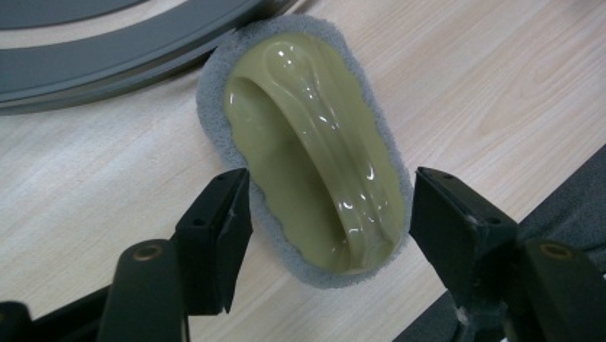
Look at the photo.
From where this photo was taken, how far away is pixel <52, 102> (millimetres)? Roughly is fine. Return JSON.
Answer: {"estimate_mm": 130}
Which is closer to the camera if you compare pixel <496, 55> and pixel <248, 126>? Return JSON.
Answer: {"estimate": "pixel <248, 126>"}
Which has the larger depth value, pixel <116, 126> or pixel <258, 300>? Return JSON.
Answer: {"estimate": "pixel <258, 300>"}
